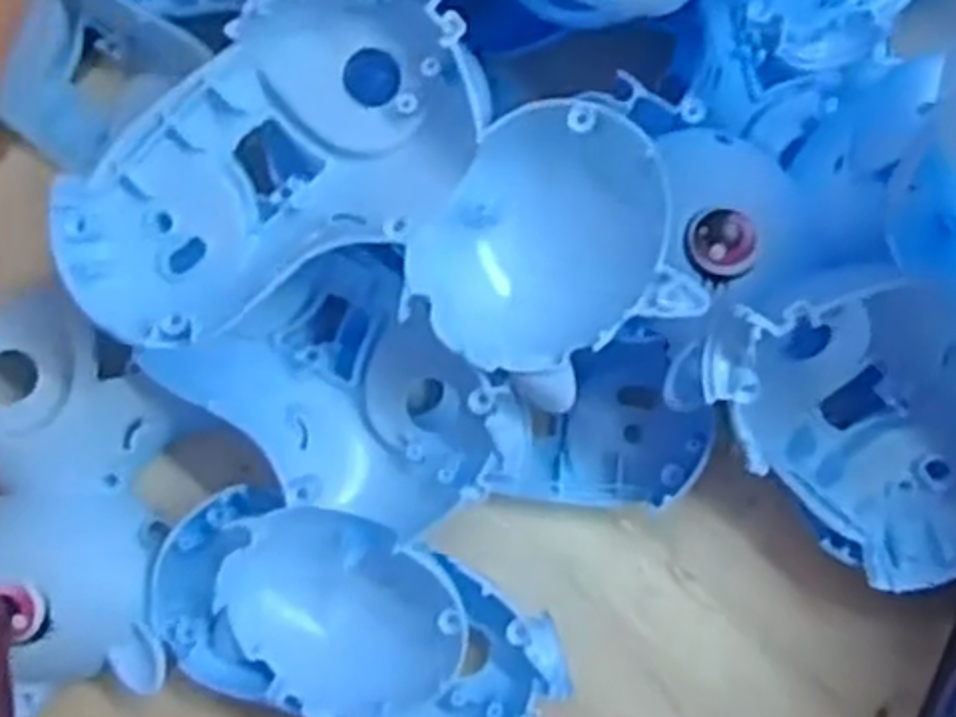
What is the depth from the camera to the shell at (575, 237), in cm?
32.9
